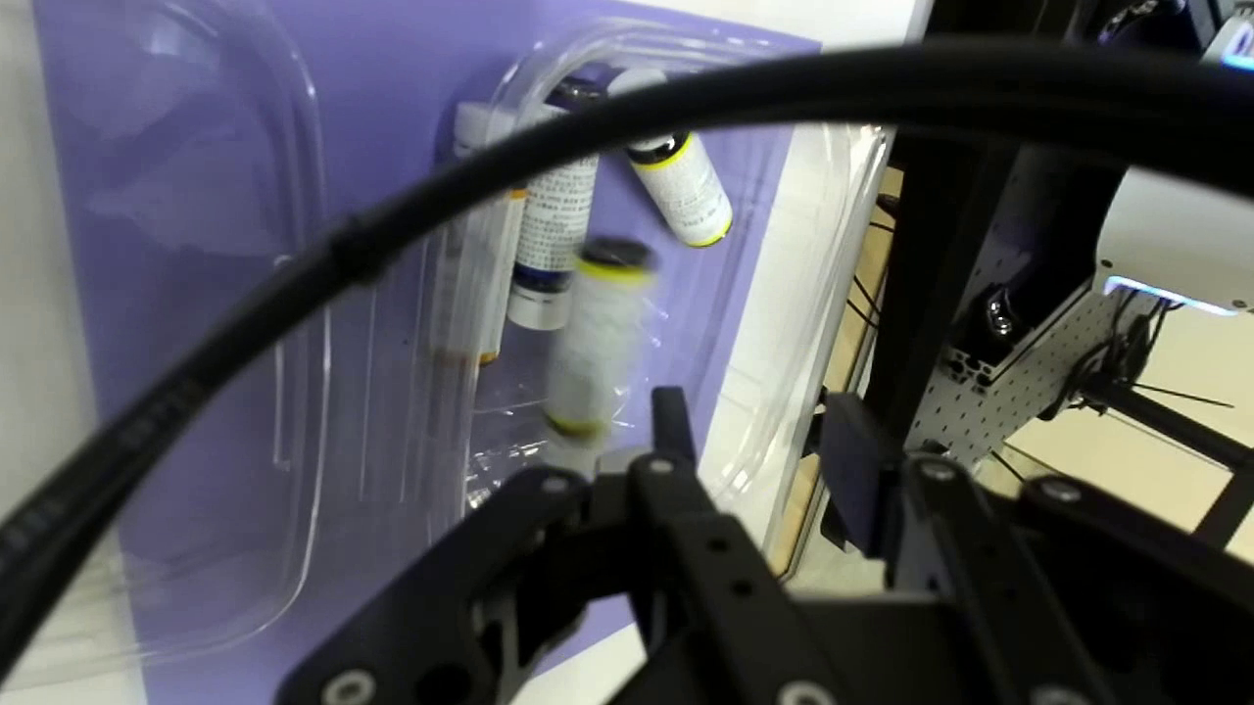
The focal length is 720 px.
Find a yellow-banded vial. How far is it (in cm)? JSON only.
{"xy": [602, 334], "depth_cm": 25.1}
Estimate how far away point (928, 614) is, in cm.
9.4
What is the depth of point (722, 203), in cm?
26.5
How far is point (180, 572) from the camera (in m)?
0.214
